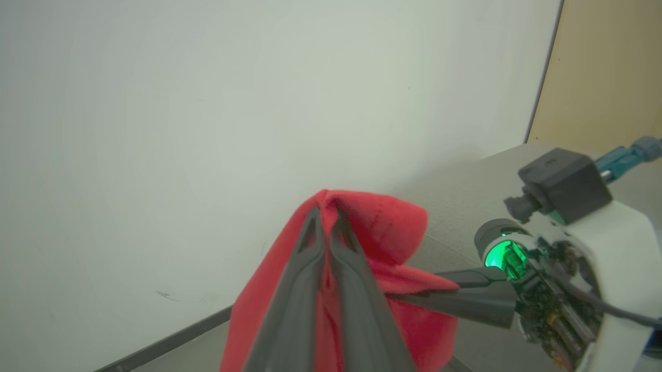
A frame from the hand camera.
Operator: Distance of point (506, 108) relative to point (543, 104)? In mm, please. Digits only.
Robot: 217
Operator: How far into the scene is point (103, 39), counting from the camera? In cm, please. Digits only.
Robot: 40
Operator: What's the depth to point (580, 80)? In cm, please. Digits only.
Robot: 118
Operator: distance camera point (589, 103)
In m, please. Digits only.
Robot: 1.19
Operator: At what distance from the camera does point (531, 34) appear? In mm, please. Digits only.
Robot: 1242
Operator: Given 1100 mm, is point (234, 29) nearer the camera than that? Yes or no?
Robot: Yes.
